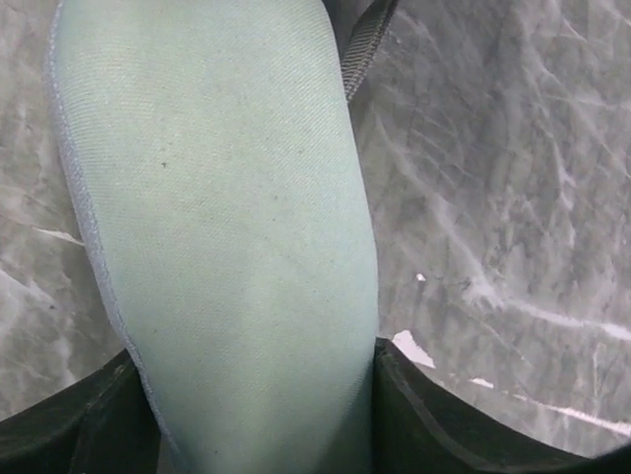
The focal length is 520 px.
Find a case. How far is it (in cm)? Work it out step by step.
Position in the image: (235, 240)
Endpoints: (98, 288), (378, 288)
Size in pixels = 378 - 98 = 280 px
Actual size: about 6.4 cm
Depth = focal length * actual size / size in pixels = 520 * 6.4 / 280 = 11.9 cm
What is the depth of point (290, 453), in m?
0.119
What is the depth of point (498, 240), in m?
0.198
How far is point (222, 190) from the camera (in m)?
0.109
